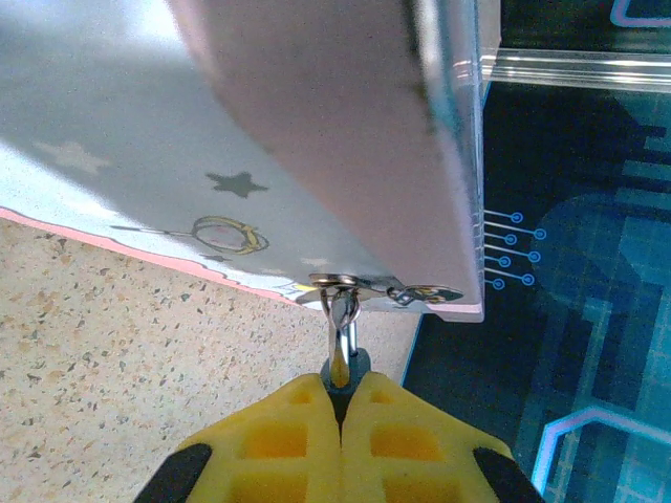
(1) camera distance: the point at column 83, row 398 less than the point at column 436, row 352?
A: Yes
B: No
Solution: A
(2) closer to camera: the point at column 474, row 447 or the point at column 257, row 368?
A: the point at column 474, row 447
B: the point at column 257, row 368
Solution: A
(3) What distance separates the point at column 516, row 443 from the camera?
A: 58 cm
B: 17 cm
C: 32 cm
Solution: A
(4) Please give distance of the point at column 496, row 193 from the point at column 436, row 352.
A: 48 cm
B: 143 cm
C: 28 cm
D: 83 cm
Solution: C
